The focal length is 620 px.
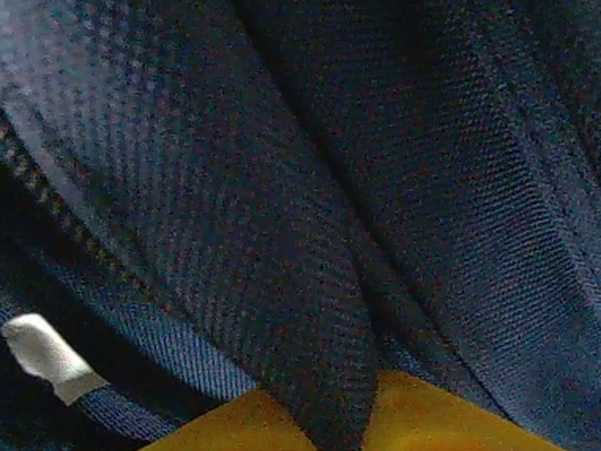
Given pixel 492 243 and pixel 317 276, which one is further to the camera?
pixel 492 243

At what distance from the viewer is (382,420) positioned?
7.6 cm

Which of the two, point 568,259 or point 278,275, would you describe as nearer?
point 278,275

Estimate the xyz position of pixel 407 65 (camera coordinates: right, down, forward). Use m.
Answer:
(0.014, -0.021, 0.079)

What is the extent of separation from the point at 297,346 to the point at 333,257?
11mm

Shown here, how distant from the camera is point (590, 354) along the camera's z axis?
11.3 cm

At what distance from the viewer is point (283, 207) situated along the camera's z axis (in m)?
0.067

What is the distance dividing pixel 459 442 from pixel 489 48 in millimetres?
49

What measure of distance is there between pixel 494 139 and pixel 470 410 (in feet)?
0.121

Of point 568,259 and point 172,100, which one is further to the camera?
point 568,259

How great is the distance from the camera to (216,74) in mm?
60

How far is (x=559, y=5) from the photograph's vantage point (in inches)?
2.74

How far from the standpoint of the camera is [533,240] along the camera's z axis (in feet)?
0.314

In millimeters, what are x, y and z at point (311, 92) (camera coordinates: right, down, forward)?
(1, -16, 74)

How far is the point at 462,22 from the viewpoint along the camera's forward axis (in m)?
0.076

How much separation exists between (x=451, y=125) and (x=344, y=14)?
23mm

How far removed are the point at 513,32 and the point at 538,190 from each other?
2.6 centimetres

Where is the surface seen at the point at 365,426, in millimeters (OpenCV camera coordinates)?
(8, 24, 74)

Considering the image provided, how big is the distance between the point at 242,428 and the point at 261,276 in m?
0.021

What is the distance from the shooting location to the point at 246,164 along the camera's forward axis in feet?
0.207

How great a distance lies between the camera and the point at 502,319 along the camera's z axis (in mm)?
102
